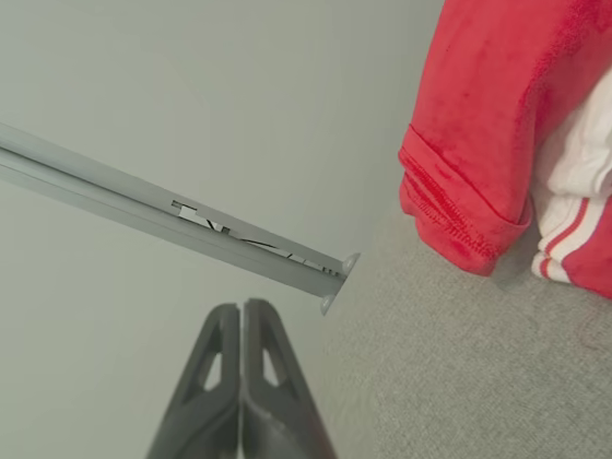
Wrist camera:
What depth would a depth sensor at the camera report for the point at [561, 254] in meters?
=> 0.214
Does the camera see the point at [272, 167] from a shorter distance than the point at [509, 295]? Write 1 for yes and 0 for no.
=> 0
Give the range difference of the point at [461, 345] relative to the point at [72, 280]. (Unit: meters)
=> -0.468
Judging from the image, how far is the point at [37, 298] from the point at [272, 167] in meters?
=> 0.386
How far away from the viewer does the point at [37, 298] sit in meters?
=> 0.733
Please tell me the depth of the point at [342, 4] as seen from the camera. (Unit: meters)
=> 0.671
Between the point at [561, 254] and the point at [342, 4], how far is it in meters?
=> 0.536
